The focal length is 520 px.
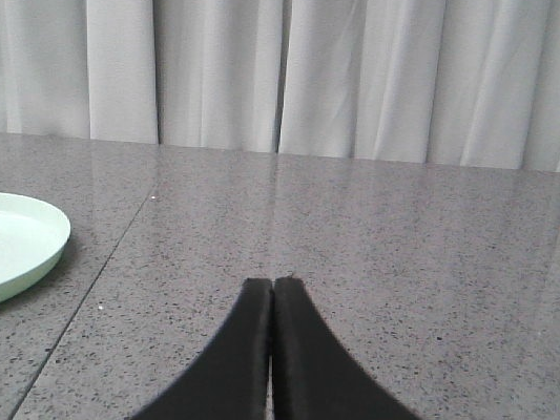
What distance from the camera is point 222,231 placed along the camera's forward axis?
1.546ft

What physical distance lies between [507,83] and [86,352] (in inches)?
25.16

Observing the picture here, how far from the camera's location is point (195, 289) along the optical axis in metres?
0.373

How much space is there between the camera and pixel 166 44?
693mm

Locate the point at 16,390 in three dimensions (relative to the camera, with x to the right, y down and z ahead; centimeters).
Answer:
(-13.5, 9.2, 27.2)

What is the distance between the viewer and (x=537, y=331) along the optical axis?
1.202 ft

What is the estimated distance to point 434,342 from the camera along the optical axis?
1.130ft

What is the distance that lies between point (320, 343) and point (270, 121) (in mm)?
661

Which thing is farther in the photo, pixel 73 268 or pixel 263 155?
pixel 263 155

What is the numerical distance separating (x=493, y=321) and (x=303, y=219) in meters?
0.202

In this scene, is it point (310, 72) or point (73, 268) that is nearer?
point (73, 268)

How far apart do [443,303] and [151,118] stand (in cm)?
48.0

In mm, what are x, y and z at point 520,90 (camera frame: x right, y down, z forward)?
(330, -164, 714)

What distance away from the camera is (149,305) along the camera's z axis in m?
0.351

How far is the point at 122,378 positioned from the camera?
0.924 feet

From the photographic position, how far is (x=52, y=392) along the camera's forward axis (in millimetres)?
270

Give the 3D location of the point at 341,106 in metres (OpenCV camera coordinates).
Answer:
(0.089, -0.148, 0.735)

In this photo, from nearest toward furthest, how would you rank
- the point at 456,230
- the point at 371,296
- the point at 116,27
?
1. the point at 371,296
2. the point at 456,230
3. the point at 116,27

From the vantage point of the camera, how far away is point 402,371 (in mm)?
315

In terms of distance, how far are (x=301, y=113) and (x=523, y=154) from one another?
33.3 centimetres

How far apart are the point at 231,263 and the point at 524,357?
0.215 m

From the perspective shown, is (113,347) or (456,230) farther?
(456,230)

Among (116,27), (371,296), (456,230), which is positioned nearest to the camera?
(371,296)
